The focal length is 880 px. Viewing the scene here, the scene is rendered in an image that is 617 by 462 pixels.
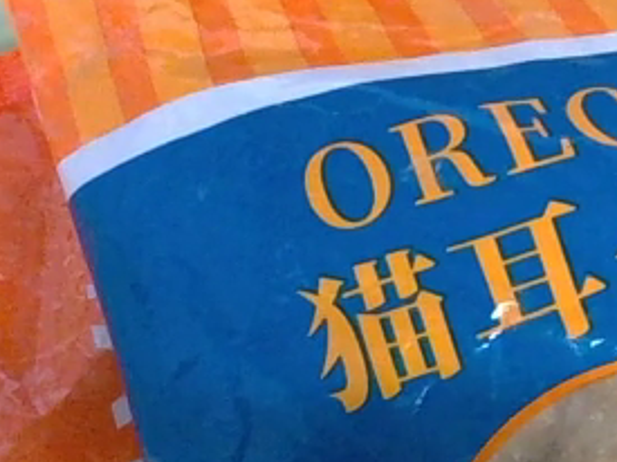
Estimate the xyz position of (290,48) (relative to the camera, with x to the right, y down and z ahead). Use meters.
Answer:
(-0.002, -0.024, 0.121)

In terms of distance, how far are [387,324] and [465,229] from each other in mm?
14

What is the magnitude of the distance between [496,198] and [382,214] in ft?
0.045

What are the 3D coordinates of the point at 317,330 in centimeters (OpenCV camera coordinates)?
(0.1, 1.2, 10.4)

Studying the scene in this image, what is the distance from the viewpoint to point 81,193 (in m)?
0.119

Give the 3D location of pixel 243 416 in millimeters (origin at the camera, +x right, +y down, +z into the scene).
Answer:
(-8, 22, 104)

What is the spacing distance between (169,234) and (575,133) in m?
0.051

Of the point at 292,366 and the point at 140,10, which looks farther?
the point at 140,10

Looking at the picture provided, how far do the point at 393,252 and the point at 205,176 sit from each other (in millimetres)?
26

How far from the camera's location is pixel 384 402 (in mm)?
100

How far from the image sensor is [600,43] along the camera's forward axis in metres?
0.119

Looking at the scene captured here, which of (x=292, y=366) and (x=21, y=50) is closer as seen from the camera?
(x=292, y=366)

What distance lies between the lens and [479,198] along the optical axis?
0.345 ft

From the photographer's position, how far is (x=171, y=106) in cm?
11.6

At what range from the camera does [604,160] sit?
0.105 metres

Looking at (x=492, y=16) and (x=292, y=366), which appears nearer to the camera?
(x=292, y=366)

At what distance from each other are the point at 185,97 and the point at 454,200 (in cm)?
3.7

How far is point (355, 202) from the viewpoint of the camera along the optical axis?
0.353 ft

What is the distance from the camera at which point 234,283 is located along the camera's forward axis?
108 millimetres

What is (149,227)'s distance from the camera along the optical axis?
0.113 m
